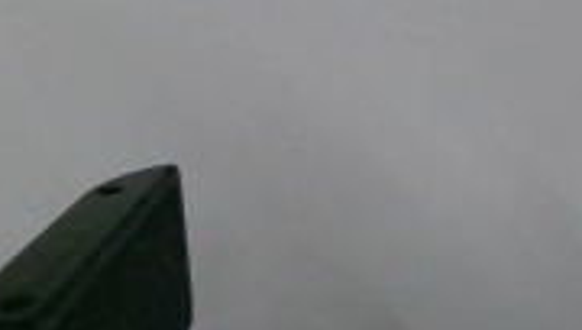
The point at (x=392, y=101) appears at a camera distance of 6.3 in.
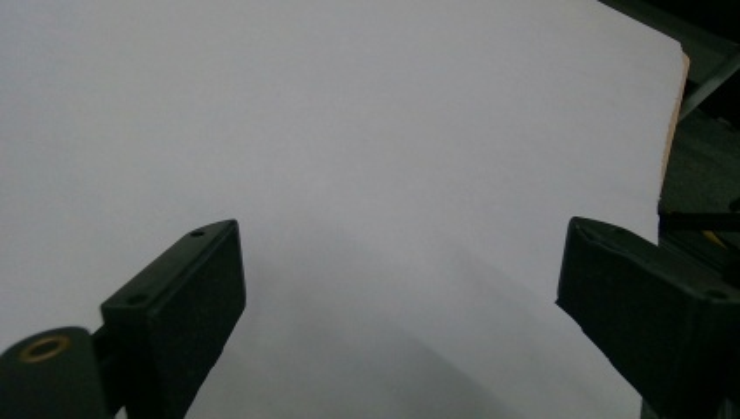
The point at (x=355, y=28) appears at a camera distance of 9.3 in.
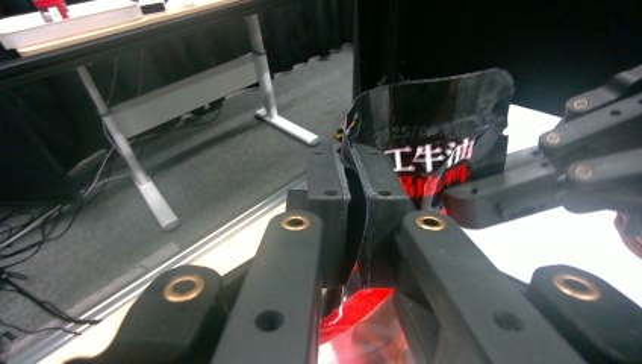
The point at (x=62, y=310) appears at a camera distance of 42.4 in.
